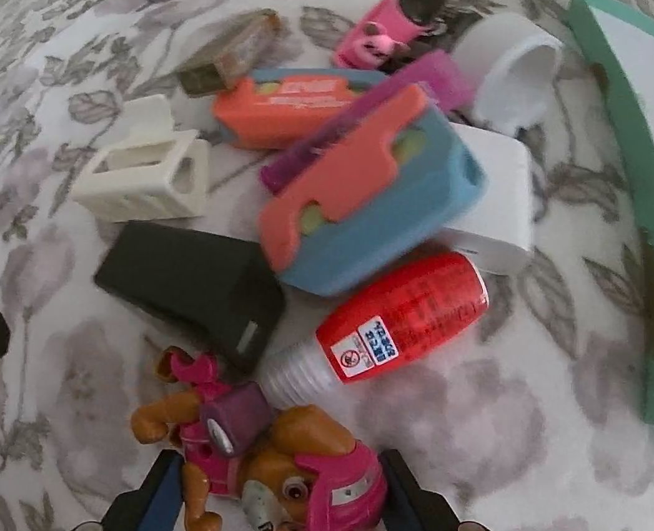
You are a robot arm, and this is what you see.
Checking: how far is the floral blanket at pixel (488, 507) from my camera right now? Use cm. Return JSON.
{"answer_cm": 10.3}
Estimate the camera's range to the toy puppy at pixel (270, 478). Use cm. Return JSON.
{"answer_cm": 8.8}
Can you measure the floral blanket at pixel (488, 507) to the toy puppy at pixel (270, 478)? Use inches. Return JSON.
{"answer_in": 3.0}
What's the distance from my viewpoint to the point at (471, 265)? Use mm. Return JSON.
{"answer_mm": 112}
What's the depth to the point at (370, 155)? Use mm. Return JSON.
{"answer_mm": 104}
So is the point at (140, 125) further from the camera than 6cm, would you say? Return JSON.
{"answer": true}
